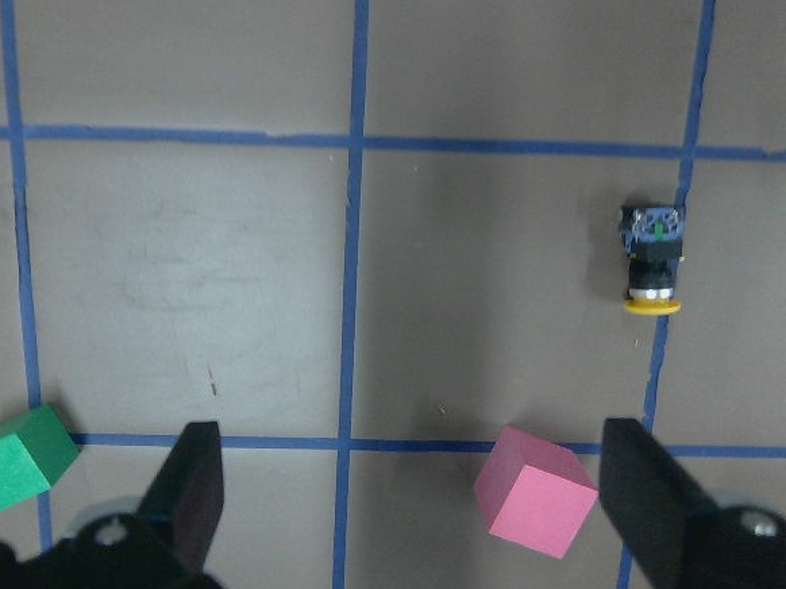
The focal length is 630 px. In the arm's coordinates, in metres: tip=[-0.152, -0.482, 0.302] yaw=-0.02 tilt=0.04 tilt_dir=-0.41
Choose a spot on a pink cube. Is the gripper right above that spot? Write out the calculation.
Pink cube: at (535, 492)
Spot straight below the gripper: (374, 241)
Offset right in the image ≈ 0.108 m
Offset up in the image ≈ -0.170 m
Image right, in the arm's axes = (cos(yaw), sin(yaw)) = (cos(-0.02), sin(-0.02)) = (1.000, -0.020)
Image up, in the arm's axes = (-sin(yaw), cos(yaw)) = (0.020, 1.000)
Move = offset right · image right + offset up · image up = 0.108 · (1.000, -0.020) + (-0.170) · (0.020, 1.000) = (0.105, -0.172) m
Target = tip + move = (-0.152, -0.482) + (0.105, -0.172) = (-0.047, -0.654) m
Distance to move = √(0.105² + (-0.172)²) = 0.202 m
Lined up (within 0.02 m)? 0.202 ≥ 0.02, so no
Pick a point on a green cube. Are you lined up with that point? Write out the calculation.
Green cube: at (19, 459)
Spot straight below the gripper: (374, 241)
Offset right in the image ≈ -0.250 m
Offset up in the image ≈ -0.140 m
Image right, in the arm's axes = (cos(yaw), sin(yaw)) = (cos(-0.02), sin(-0.02)) = (1.000, -0.020)
Image up, in the arm's axes = (-sin(yaw), cos(yaw)) = (0.020, 1.000)
Move = offset right · image right + offset up · image up = -0.250 · (1.000, -0.020) + (-0.140) · (0.020, 1.000) = (-0.253, -0.135) m
Target = tip + move = (-0.152, -0.482) + (-0.253, -0.135) = (-0.405, -0.617) m
Distance to move = √((-0.253)² + (-0.135)²) = 0.287 m
Lined up (within 0.02 m)? 0.287 ≥ 0.02, so no
